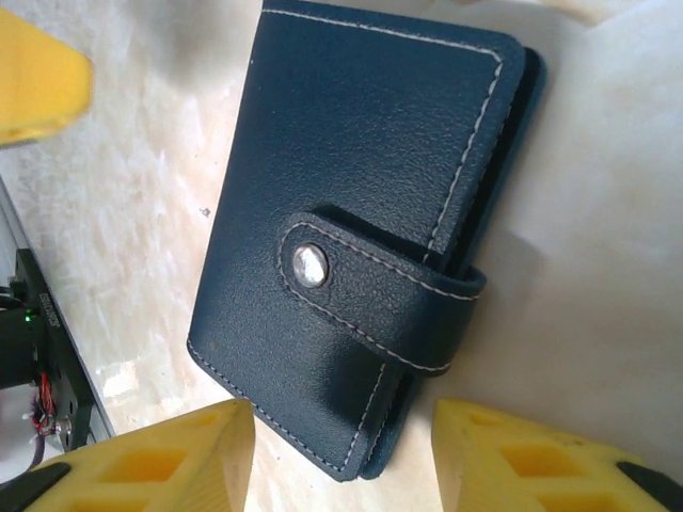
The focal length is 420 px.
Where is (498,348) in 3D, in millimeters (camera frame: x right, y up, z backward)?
(32, -18, -86)

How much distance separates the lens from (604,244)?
0.235ft

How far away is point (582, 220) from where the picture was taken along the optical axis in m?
0.07

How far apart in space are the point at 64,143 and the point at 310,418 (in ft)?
0.95

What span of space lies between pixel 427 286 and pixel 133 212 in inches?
7.24

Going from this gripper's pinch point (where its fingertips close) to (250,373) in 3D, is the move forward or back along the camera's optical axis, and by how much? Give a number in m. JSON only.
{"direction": "forward", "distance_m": 0.023}

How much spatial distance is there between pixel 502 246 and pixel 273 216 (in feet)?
0.17

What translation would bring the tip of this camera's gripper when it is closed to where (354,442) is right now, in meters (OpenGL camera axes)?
(0.002, -0.007, -0.005)

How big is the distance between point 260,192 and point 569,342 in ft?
0.25

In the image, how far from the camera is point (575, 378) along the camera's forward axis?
0.08m

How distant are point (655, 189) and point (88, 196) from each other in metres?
0.29

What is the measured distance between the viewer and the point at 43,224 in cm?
34.9

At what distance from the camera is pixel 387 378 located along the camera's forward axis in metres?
0.09

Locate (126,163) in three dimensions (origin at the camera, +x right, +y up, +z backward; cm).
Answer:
(-11.1, 5.0, -21.4)

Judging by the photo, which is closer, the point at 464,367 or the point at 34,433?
the point at 464,367

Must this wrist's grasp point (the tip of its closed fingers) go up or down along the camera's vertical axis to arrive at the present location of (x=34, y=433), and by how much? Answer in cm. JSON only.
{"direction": "down", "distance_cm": 12.2}

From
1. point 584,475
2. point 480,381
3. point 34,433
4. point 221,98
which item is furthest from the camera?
point 34,433

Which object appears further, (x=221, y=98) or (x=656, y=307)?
(x=221, y=98)

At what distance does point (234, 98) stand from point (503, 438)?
0.13m

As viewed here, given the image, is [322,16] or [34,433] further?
[34,433]

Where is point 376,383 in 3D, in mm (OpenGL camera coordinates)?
(8, -27, -92)

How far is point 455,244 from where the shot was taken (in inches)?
3.06

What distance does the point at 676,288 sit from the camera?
0.214 ft

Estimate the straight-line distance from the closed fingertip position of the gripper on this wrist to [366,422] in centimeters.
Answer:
0.6

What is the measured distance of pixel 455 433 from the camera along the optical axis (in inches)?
3.03

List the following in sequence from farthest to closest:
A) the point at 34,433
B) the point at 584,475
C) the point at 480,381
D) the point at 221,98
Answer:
the point at 34,433 → the point at 221,98 → the point at 480,381 → the point at 584,475

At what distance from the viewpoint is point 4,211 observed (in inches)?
18.64
